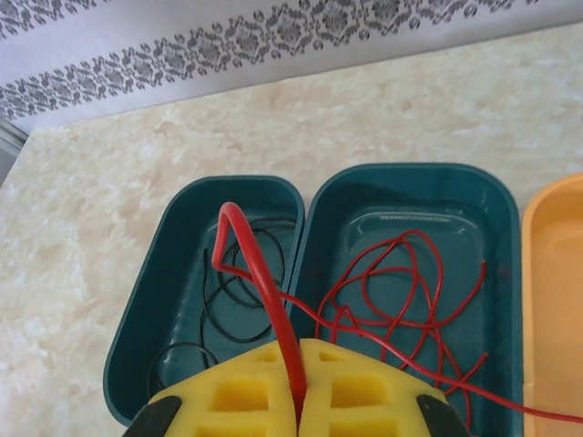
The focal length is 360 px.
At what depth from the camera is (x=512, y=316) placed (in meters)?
0.23

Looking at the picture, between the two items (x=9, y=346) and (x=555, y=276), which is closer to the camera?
(x=555, y=276)

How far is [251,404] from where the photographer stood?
0.236 ft

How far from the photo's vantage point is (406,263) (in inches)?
13.22

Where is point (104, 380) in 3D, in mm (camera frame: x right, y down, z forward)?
(-170, 143, 321)

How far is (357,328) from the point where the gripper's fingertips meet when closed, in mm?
242

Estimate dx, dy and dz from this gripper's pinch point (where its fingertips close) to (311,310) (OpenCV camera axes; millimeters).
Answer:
(17, 42, 221)

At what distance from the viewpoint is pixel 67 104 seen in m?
0.64

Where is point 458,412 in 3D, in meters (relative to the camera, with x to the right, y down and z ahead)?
(0.127, 0.145, 0.270)

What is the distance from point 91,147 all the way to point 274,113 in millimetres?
349

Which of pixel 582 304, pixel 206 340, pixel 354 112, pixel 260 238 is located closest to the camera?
pixel 582 304

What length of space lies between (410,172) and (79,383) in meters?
0.43

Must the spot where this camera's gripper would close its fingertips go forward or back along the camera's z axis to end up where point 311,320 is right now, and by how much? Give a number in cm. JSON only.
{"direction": "forward", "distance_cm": 22.8}

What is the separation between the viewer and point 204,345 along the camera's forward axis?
37.3 cm

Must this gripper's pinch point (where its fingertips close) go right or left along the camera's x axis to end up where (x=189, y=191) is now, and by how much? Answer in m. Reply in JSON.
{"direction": "left", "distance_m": 0.114}

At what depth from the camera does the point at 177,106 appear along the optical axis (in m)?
0.58

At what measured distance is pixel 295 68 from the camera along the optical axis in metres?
0.50

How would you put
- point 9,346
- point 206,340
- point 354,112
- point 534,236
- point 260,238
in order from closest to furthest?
1. point 534,236
2. point 206,340
3. point 260,238
4. point 354,112
5. point 9,346

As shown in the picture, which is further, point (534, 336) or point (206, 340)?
point (206, 340)

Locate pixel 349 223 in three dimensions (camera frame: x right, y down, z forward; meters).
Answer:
(0.059, 0.001, 0.370)

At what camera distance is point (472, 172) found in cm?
28.7

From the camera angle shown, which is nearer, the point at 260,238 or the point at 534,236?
the point at 534,236

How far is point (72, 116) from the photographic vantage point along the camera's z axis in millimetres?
666

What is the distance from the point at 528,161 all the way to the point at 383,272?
0.18 metres

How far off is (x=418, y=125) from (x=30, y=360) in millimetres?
558

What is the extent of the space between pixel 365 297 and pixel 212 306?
16.7 cm

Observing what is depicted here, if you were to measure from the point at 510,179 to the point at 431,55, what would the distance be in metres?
0.20
